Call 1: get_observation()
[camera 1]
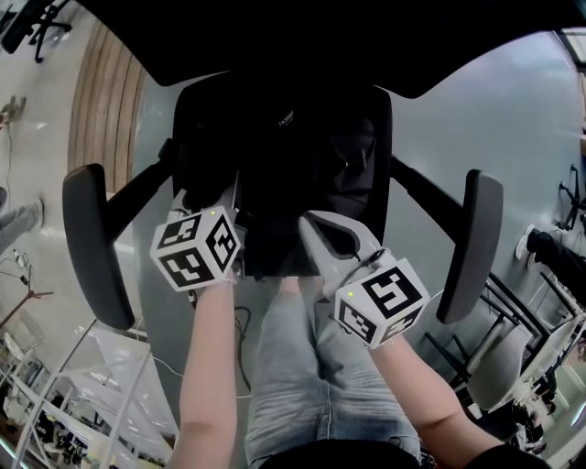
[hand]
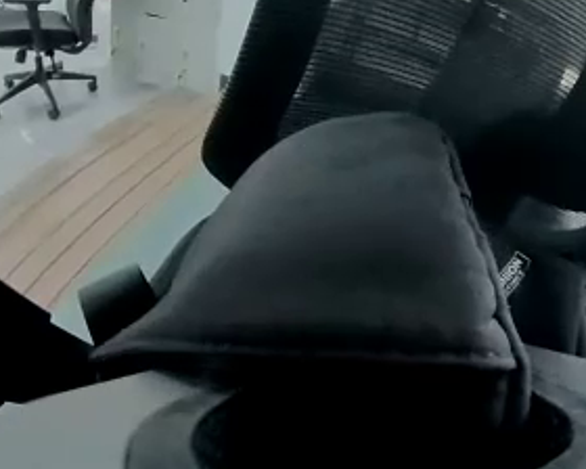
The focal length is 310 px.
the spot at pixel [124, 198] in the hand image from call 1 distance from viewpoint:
110 centimetres
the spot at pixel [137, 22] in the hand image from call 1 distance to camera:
165 centimetres
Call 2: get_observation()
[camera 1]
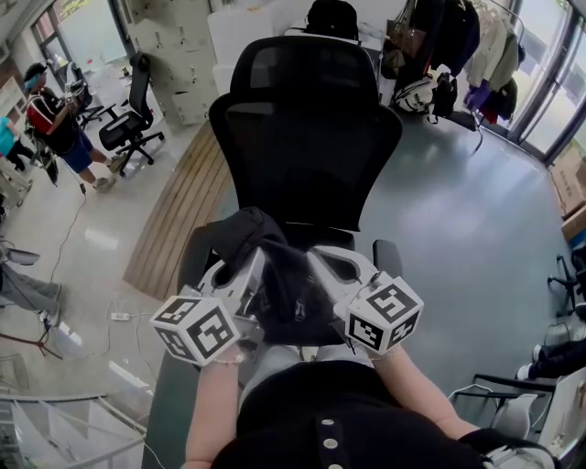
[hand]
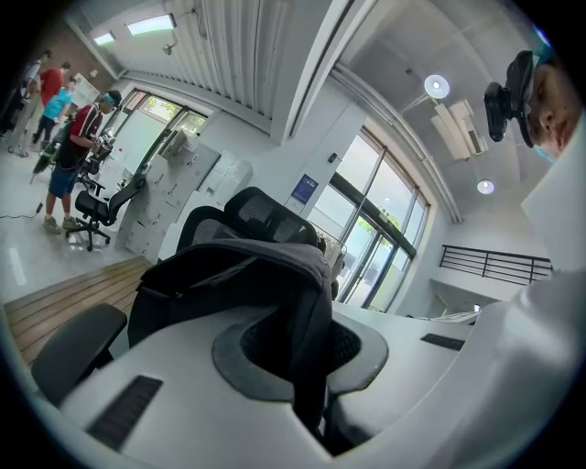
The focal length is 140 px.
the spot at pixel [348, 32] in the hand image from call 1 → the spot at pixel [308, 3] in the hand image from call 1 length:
3 centimetres
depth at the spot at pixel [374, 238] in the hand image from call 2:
307 centimetres
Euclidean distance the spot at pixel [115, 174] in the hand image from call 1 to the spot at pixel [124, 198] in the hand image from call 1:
17 centimetres
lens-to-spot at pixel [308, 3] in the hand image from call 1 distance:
18 centimetres
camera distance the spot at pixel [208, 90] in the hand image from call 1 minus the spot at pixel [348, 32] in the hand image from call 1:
158 centimetres
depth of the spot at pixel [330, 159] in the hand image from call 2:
234 centimetres
